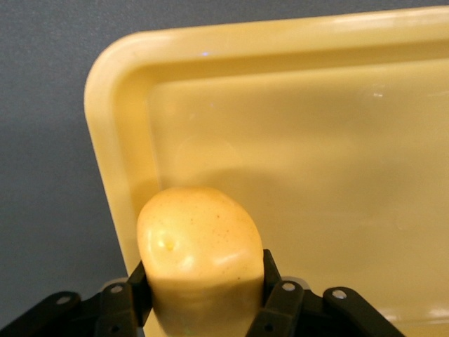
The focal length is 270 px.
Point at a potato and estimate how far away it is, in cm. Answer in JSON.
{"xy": [198, 239], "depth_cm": 11.6}
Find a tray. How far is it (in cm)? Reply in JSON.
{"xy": [313, 119], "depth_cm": 16.4}
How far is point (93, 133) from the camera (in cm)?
13.9
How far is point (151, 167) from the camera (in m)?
0.165
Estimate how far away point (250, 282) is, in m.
0.118
